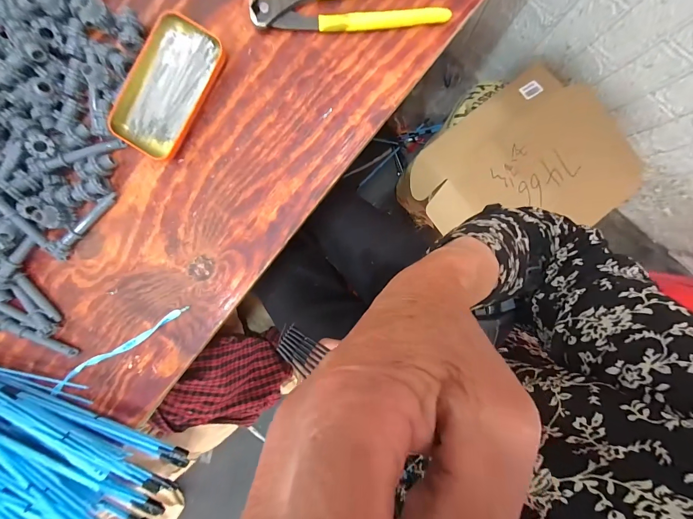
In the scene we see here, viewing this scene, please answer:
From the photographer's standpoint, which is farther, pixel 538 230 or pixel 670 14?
pixel 670 14

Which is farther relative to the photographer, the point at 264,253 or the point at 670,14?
the point at 670,14

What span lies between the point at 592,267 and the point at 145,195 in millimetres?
446

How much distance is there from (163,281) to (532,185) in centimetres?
68.5

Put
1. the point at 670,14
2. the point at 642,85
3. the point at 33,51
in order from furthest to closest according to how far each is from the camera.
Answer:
1. the point at 642,85
2. the point at 670,14
3. the point at 33,51

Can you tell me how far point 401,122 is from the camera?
102.9 centimetres

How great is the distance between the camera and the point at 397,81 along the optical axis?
1.092ft

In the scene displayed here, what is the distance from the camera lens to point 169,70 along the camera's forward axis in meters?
0.339

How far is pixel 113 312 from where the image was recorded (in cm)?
37.7

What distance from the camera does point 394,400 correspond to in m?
0.074

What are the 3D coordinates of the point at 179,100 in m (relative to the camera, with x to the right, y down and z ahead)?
(-0.187, -0.179, 0.347)

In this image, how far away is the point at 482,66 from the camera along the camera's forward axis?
2.982 ft

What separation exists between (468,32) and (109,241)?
99.3 centimetres

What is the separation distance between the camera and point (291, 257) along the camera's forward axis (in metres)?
0.589

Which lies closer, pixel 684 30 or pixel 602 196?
pixel 684 30

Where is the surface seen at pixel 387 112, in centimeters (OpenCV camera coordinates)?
(4.4, -16.1, 33.6)

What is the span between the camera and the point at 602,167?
2.124ft

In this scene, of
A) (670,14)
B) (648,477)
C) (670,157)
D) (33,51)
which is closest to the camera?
(648,477)

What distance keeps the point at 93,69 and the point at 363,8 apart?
0.952 ft

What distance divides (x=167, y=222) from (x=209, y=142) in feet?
0.347

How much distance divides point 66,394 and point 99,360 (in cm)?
7.6

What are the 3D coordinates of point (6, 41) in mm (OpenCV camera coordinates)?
(-363, -233, 329)

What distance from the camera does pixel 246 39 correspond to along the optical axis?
339mm
